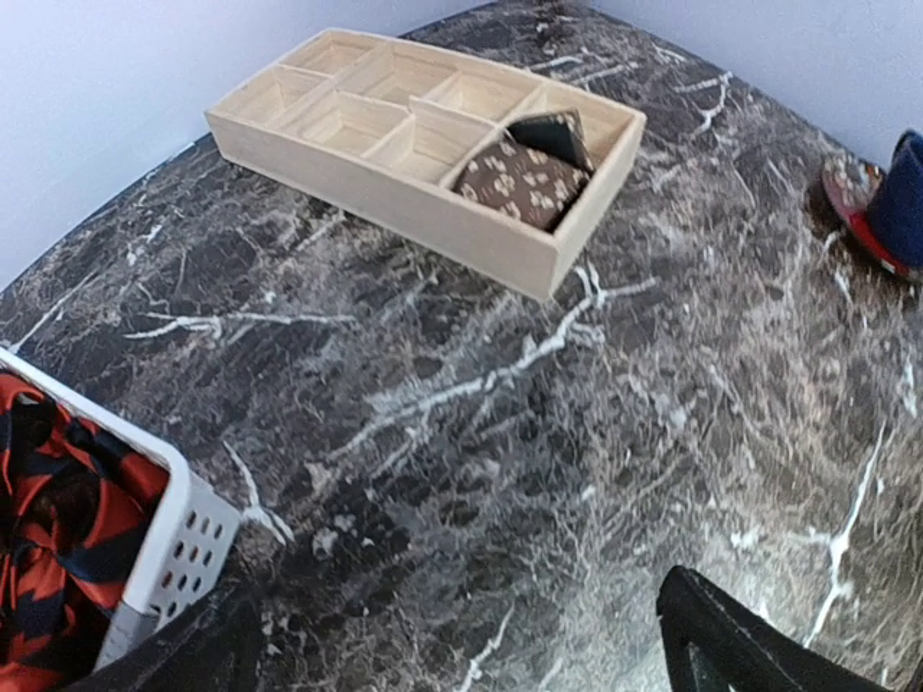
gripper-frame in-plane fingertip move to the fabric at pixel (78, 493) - Left: 0.186 meters and down: 0.056 meters
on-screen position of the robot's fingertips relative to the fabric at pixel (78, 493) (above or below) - Below
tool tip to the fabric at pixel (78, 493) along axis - 0.081 meters
